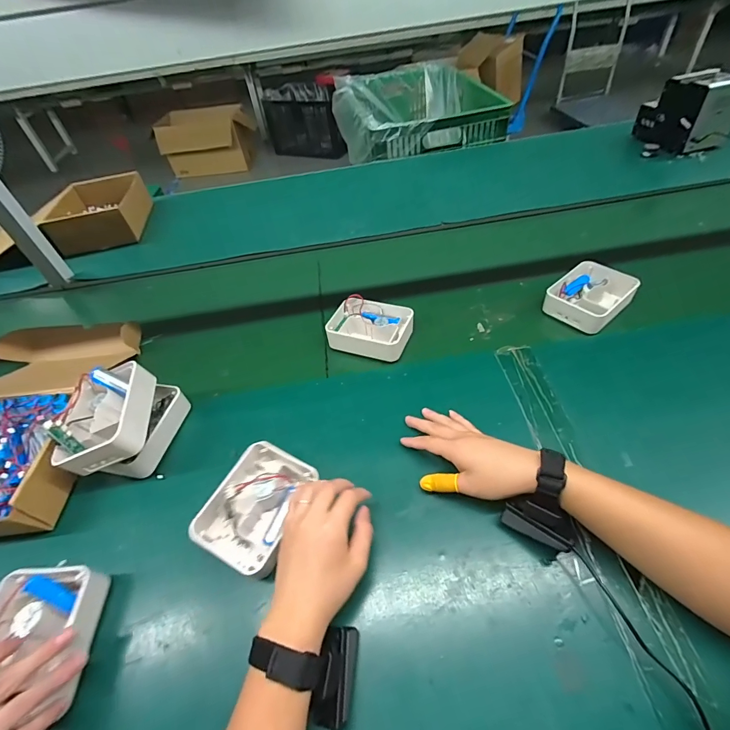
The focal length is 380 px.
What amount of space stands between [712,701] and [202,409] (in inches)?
25.46

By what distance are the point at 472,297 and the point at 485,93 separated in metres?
1.063

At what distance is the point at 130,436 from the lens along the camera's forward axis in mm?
451

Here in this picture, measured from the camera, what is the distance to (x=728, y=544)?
0.323 metres

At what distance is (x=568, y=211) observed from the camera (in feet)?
2.560

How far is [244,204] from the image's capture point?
3.076ft

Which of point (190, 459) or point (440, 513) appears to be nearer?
point (440, 513)

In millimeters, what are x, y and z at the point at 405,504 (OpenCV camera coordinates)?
(49, 167, 455)

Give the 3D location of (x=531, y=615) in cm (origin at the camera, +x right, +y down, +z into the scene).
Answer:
(16.5, 24.9, 37.6)

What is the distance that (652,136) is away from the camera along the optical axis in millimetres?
992

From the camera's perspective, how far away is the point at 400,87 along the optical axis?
1559 millimetres

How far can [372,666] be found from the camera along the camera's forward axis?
1.200 feet

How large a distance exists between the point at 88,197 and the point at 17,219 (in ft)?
1.202

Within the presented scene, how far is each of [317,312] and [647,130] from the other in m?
1.030

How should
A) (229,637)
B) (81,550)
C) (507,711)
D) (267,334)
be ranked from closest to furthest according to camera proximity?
(507,711) < (229,637) < (81,550) < (267,334)

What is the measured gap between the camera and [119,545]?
18.78 inches

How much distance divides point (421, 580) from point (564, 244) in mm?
730

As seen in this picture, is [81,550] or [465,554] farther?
[81,550]

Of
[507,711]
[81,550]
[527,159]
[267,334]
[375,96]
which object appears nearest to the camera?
[507,711]

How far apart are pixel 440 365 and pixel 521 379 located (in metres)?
0.118

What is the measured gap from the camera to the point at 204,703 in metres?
0.369

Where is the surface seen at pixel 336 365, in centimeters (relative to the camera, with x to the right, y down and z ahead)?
(-4.7, 0.1, 62.4)
